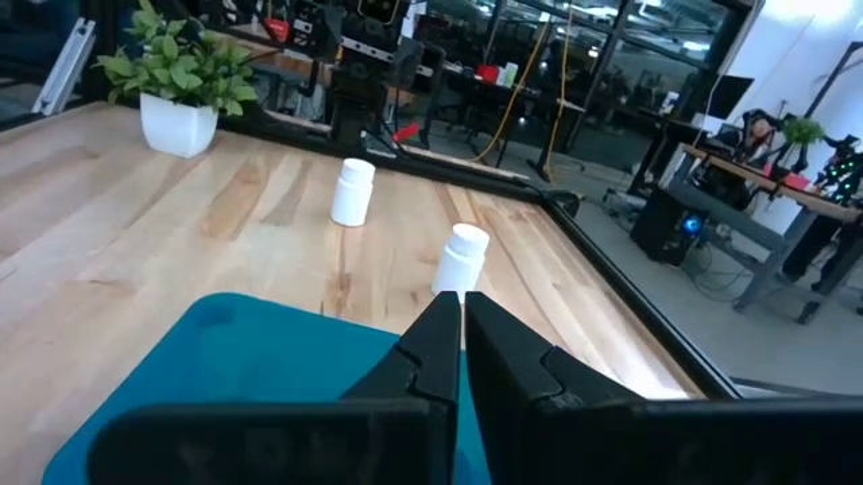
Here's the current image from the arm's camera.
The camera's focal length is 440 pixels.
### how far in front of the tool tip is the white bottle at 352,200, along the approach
15.1 inches

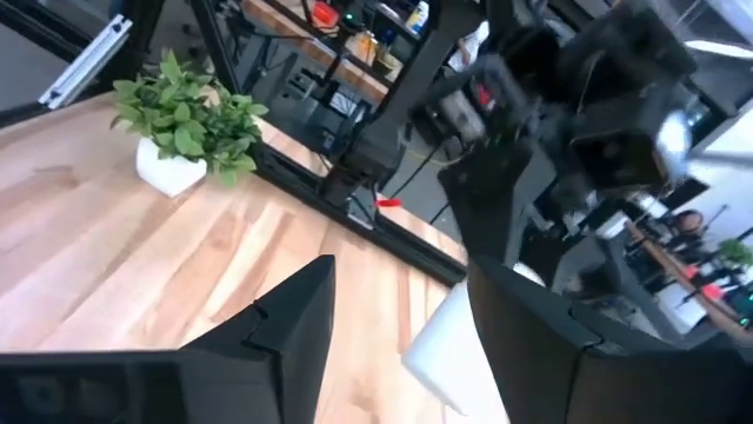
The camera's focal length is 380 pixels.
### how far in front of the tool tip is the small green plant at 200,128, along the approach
11.8 inches

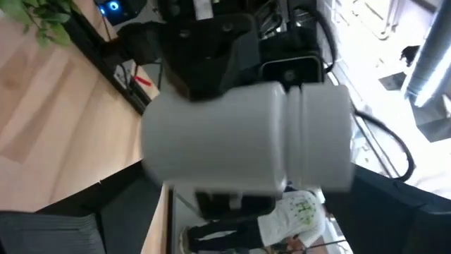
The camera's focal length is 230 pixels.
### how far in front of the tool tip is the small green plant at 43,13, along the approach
8.2 inches

